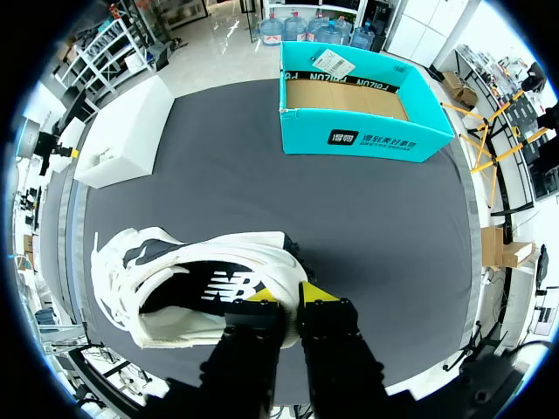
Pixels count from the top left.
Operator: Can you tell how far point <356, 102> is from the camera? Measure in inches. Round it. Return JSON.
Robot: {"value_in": 18}
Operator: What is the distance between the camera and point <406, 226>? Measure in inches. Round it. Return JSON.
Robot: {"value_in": 15}
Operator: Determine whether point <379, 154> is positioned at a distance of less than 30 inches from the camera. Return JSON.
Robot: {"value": true}
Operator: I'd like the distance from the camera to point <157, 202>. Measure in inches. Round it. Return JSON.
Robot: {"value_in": 16}
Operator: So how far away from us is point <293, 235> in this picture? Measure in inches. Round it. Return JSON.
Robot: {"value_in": 15}
